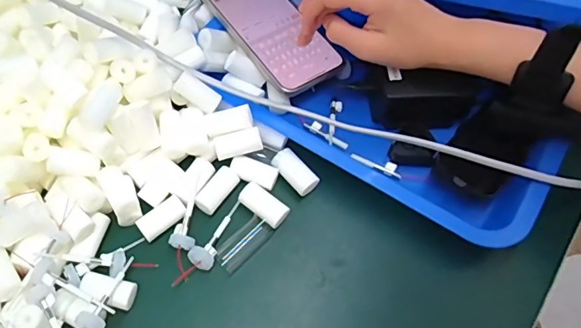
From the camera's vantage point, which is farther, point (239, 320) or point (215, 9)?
point (215, 9)

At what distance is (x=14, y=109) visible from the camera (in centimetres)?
35.0

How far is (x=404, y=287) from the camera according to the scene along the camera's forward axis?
376 millimetres

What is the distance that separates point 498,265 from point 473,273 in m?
0.020

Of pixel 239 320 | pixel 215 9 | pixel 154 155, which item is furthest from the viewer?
pixel 215 9

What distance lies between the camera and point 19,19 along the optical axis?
1.267ft

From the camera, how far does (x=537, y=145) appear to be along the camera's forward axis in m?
0.426

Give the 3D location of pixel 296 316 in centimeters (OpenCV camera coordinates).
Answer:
(0.2, 11.6, 35.1)

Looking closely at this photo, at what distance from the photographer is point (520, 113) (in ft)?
1.327

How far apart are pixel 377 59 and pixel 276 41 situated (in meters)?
0.102

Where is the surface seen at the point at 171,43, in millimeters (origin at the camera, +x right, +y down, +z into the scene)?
(-115, -116, 422)

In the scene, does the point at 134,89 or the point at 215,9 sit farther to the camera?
the point at 215,9

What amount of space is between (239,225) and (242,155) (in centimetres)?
6.0

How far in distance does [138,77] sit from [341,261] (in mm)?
229

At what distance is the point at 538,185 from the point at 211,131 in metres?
0.263

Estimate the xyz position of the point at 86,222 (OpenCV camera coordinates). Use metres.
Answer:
(-0.160, 0.046, 0.336)

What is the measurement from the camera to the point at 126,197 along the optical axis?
1.179 ft

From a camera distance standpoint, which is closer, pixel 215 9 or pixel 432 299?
pixel 432 299

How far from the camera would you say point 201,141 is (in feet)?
1.266

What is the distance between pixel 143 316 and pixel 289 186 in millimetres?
160

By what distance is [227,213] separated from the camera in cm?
38.0

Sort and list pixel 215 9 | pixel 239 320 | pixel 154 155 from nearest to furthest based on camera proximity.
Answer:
pixel 239 320 < pixel 154 155 < pixel 215 9

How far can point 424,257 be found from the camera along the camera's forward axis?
390 millimetres
